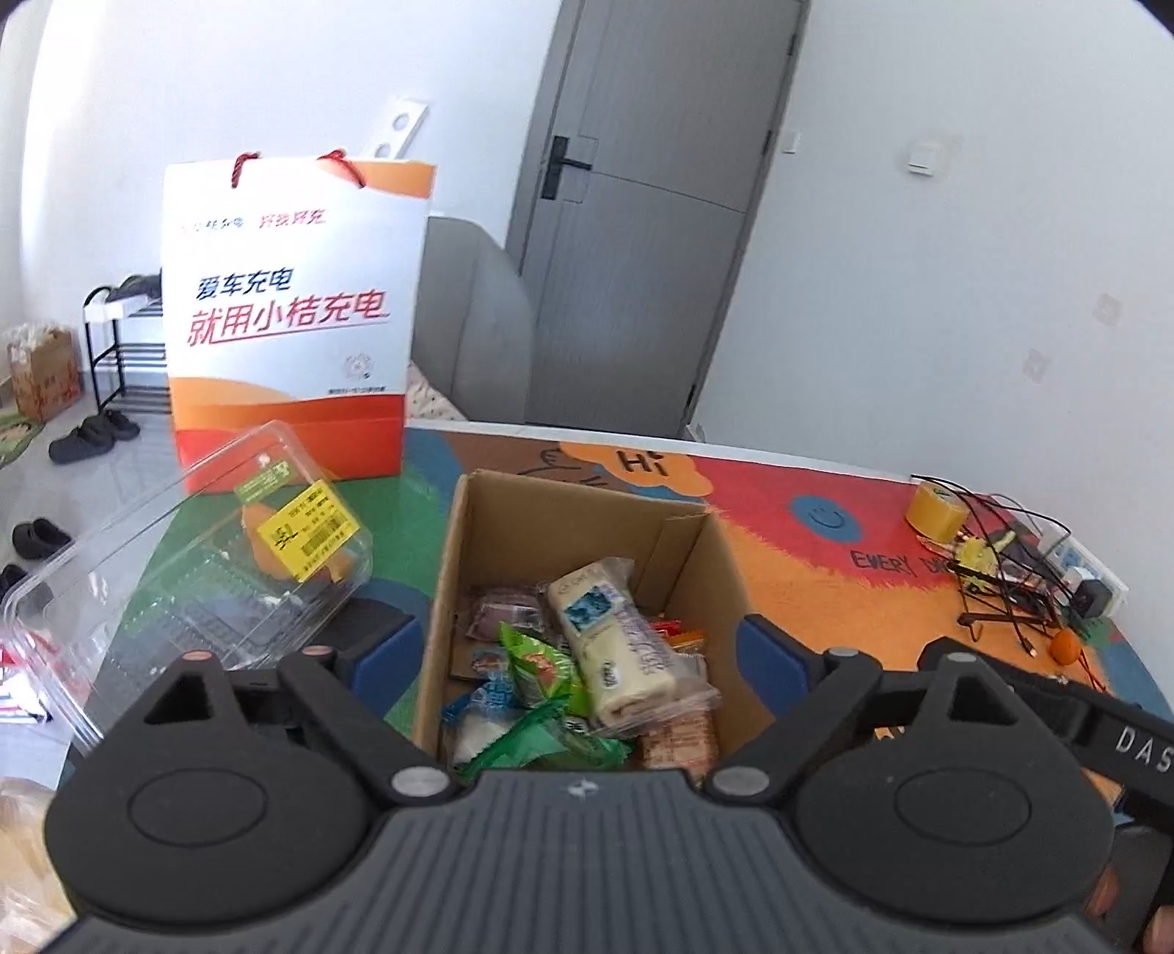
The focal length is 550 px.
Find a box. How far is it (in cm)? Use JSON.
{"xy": [515, 531], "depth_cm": 32.9}
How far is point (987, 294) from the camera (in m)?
0.848
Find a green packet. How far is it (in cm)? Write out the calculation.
Pixel: (544, 671)
Endpoints: (514, 681), (573, 660)
Span in the image = sqrt((573 - 514)**2 + (681 - 660)**2) = 63 px
True span ~ 3.1 cm
Depth = focal length * true span / span in the image = 550 * 3.1 / 63 = 27.1 cm
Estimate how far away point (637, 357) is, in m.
2.086
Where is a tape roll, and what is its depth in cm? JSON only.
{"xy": [935, 511], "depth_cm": 58.0}
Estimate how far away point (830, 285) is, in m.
1.389
